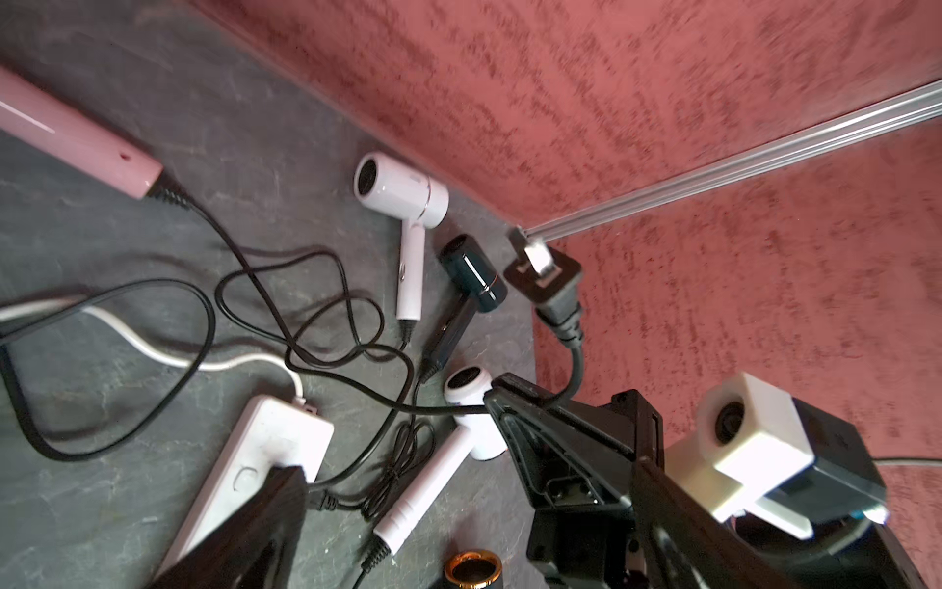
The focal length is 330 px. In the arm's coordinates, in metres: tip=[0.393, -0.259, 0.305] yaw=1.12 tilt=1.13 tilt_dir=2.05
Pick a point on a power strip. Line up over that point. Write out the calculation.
Power strip: at (279, 434)
Where the gripper would land: (184, 440)
Offset right in the picture ~ 0.061 m
Offset up in the picture ~ 0.003 m
Picture right, in the arm's axes = (cos(yaw), sin(yaw)) = (cos(1.12), sin(1.12)) = (0.436, 0.900)
Picture up, in the arm's axes = (-sin(yaw), cos(yaw)) = (-0.900, 0.436)
Move = offset right * picture right + offset up * picture up = 0.061 * (0.436, 0.900) + 0.003 * (-0.900, 0.436) = (0.024, 0.056) m
New position = tip + move = (0.393, -0.259) + (0.024, 0.056) = (0.417, -0.203) m
Length of the move = sqrt(0.024**2 + 0.056**2) = 0.061 m
Lined up before the move (within 0.02 m)? 0.061 >= 0.02, so no
